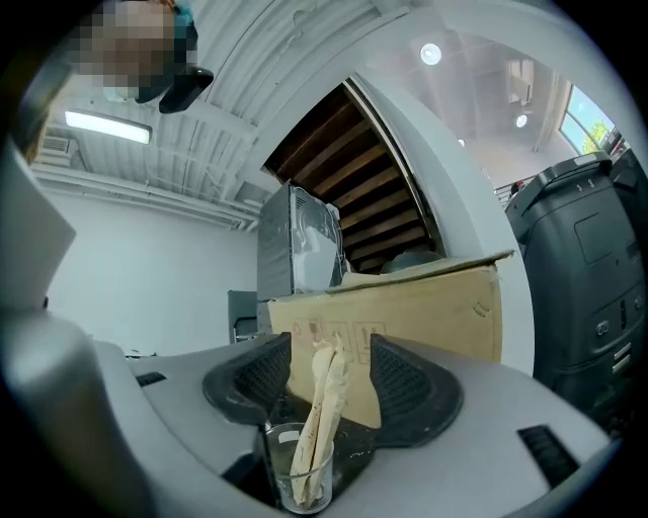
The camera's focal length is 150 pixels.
How much farther than point <318, 139> is point <183, 242> from the camera? A rough figure will do. 0.5 metres.
Point <438, 182> vs point <196, 245>: is the first one nearer the camera? Reply YES or NO. YES.
How far away from the viewer does point <191, 307> sit? A rough figure will do. 1.7 metres.
How far back from the lens is point <239, 271>? A rough figure will do. 2.4 metres.
camera to point <409, 246> distance pls
A rough figure will do. 2.0 metres.
